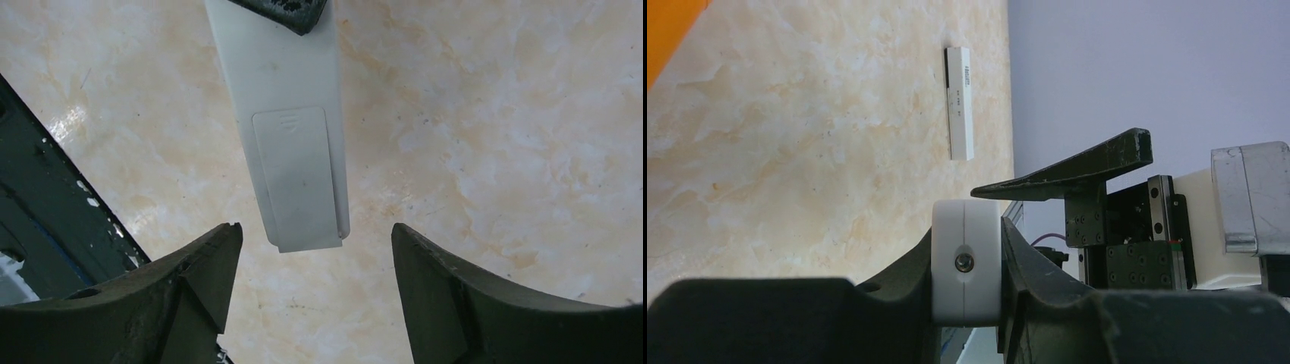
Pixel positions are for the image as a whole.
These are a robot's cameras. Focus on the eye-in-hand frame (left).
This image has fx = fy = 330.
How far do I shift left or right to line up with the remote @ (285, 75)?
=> 0.3 inches to the left
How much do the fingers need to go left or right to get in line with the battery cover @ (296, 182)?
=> 0.2 inches to the left
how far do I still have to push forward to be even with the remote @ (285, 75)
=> 0.3 inches
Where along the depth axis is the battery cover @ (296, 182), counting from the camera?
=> 4.7 inches
